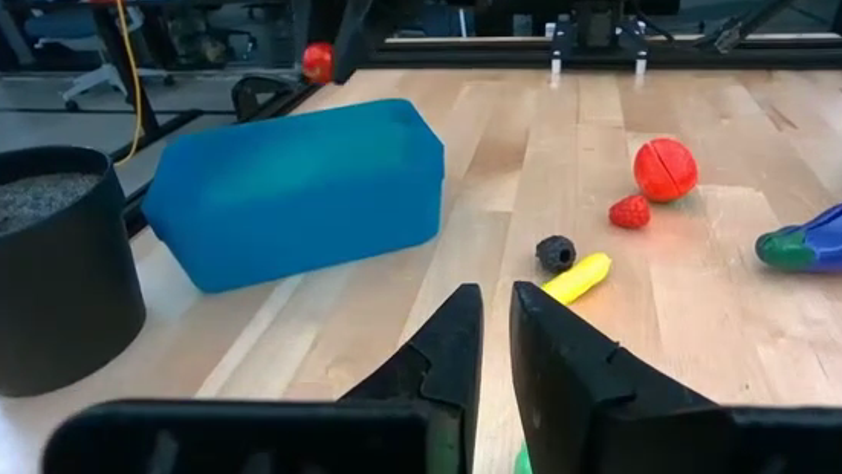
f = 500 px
Operator: In a left-right flipped copy of this image, is the dark berry to the left or right of the gripper?
Robot: Left.
Operator: Between saying the dark berry is on the photo's right and saying it is on the photo's left, which is accurate, the first or the second?
Robot: The first.
Operator: Suppose a robot must pull the dark pot located at (35, 269), not push it, so it lines up with the image centre. Which side of the dark pot located at (35, 269) should the gripper hold, left or right?
Robot: Right.
